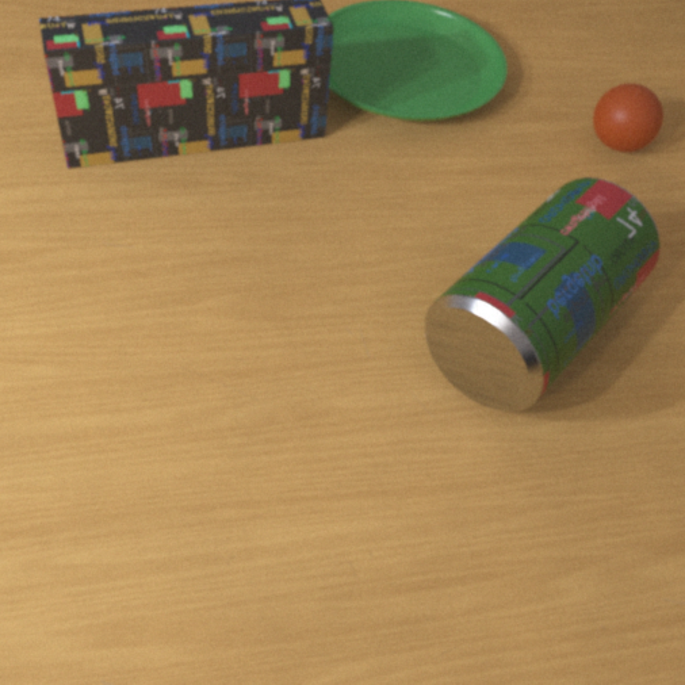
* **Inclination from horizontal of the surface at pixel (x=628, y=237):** 36°
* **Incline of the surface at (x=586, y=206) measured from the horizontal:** 10°
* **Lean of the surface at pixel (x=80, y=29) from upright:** 90°
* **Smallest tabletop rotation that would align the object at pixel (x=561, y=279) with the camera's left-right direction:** 49°
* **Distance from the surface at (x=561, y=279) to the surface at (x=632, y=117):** 19 cm
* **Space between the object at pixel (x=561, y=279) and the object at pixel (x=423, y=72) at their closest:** 11 cm
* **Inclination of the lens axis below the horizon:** 52°
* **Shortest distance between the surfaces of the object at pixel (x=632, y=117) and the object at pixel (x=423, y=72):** 6 cm
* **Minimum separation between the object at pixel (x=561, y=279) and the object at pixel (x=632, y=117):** 9 cm
